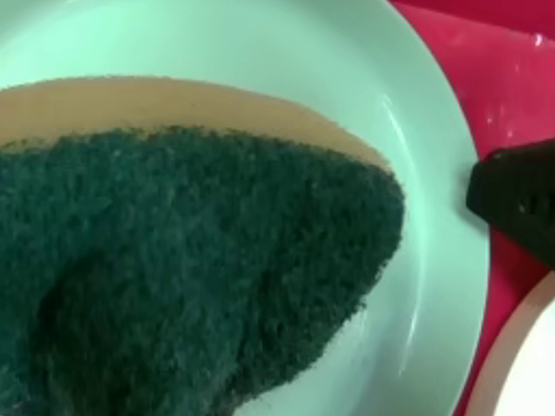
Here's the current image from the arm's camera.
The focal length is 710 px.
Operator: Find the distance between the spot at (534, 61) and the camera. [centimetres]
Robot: 27 centimetres
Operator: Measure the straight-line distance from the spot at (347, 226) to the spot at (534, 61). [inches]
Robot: 8 inches
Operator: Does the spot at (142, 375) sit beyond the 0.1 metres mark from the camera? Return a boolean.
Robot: False
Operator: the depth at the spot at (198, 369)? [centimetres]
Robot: 8 centimetres
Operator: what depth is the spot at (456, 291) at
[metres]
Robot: 0.24 metres
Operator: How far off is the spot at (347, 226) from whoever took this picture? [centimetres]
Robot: 8 centimetres
